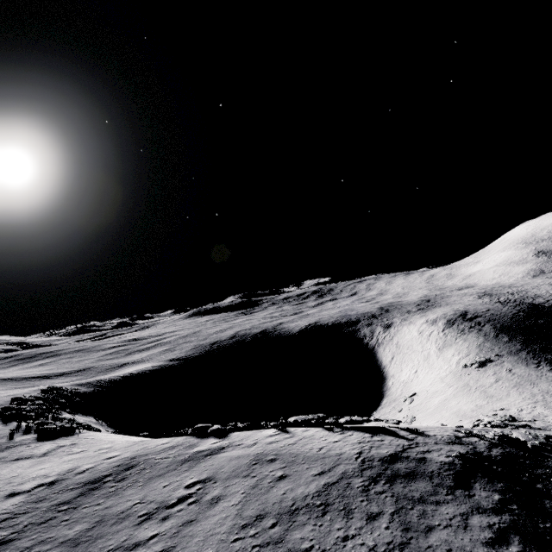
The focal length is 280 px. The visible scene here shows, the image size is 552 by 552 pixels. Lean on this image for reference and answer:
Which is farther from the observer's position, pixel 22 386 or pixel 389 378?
pixel 22 386

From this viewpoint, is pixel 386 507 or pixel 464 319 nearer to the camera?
pixel 386 507

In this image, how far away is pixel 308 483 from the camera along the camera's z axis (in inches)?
485

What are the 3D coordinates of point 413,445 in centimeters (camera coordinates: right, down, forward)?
(757, 933, 1519)

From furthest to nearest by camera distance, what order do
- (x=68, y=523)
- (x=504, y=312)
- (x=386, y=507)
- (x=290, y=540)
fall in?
(x=504, y=312) > (x=68, y=523) > (x=386, y=507) > (x=290, y=540)

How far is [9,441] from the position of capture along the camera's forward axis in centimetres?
2433

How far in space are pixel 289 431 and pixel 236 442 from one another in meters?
3.44

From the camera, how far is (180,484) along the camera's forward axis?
44.3 feet

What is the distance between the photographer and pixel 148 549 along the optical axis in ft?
32.6

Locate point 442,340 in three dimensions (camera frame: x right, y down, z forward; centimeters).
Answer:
(3955, 1531, 6575)

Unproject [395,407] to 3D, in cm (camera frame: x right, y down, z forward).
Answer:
(2463, 2712, 5691)

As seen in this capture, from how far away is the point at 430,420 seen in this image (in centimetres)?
4353

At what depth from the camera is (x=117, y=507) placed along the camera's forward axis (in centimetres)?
1253

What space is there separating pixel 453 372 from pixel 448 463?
50887 millimetres

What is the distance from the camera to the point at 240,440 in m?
17.6

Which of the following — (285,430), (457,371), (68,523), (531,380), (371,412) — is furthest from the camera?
(371,412)

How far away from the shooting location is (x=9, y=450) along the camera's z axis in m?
21.5

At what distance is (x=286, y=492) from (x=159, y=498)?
5980 mm

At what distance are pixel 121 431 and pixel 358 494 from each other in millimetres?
47252

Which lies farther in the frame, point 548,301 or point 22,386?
point 22,386

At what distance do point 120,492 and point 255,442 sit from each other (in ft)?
23.6

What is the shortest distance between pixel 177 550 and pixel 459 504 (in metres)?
10.7

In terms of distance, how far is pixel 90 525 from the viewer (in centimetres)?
1165
